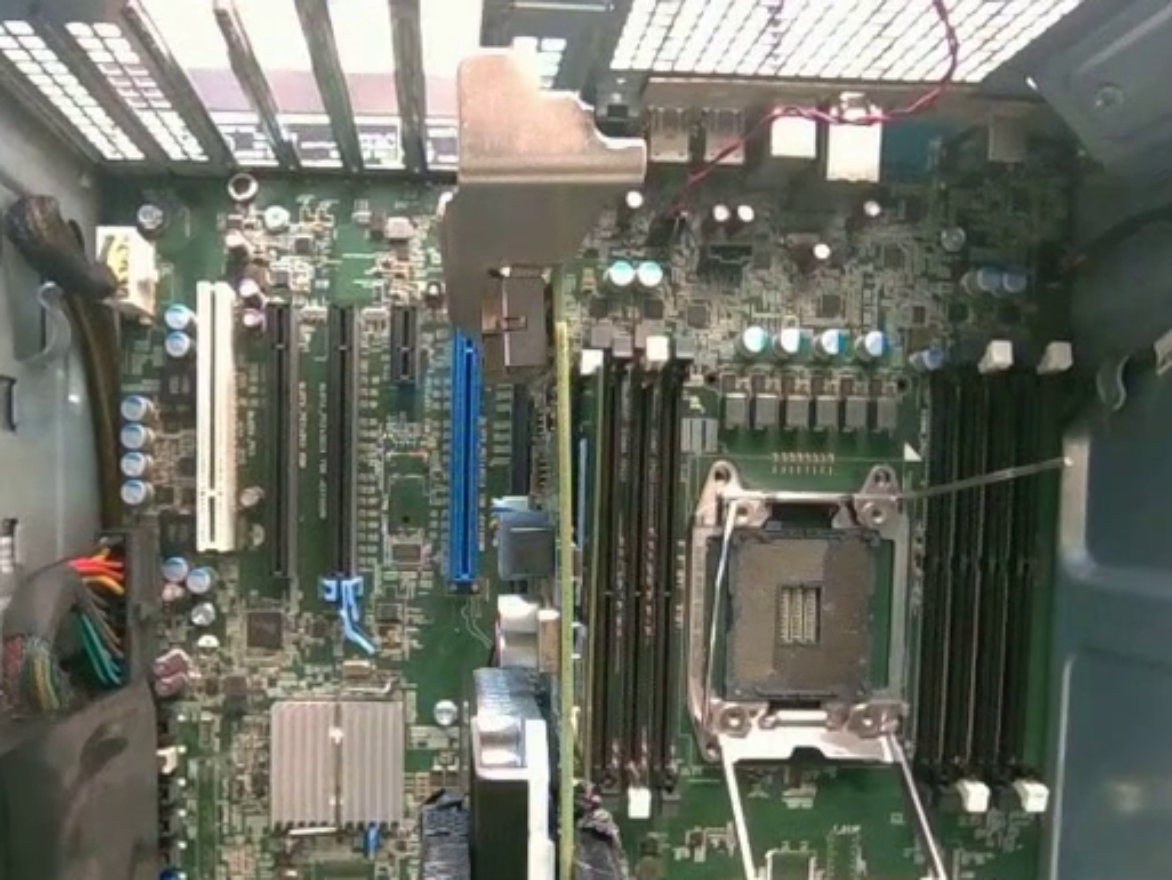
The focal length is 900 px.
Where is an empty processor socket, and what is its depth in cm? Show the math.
Location: (803, 609)
Opposite edges: (804, 529), (804, 700)
Size in pixels = 700 - 529 = 171 px
Real size ≈ 5.9 cm
Depth = focal length * real size / size in pixels = 900 * 5.9 / 171 = 31.1 cm
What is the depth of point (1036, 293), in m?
0.304
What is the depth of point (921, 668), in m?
0.311
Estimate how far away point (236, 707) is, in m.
0.306
